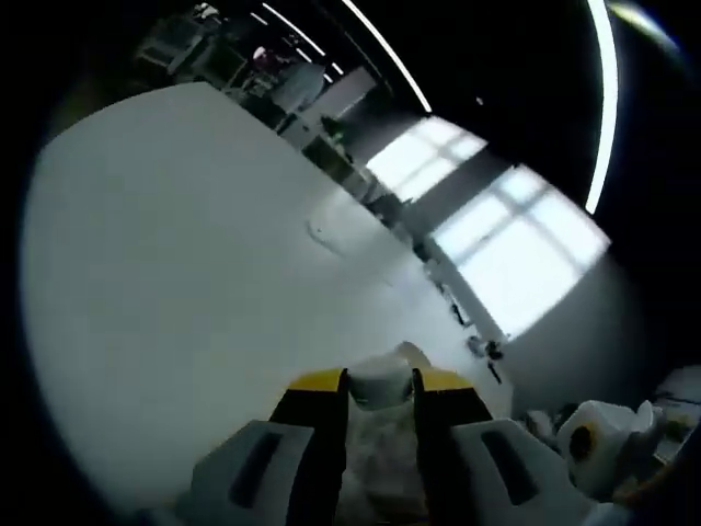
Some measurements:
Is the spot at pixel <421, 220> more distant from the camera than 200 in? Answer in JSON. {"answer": false}
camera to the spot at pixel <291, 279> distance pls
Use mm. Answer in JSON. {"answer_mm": 275}
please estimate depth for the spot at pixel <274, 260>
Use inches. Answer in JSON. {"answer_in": 11}
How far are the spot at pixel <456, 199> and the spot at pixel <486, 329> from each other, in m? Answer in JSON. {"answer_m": 1.81}
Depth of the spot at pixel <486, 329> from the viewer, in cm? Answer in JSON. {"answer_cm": 229}
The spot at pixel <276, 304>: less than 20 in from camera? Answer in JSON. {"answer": true}
